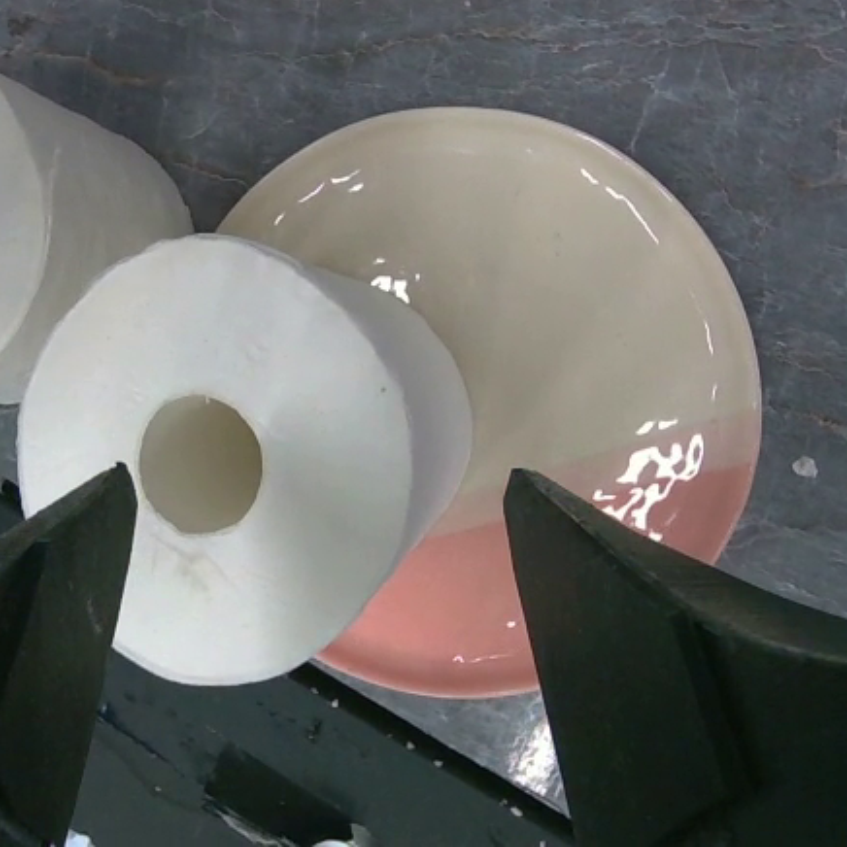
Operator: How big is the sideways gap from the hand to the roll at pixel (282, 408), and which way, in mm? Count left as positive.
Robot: 9
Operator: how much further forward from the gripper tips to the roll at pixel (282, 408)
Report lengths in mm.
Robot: 32
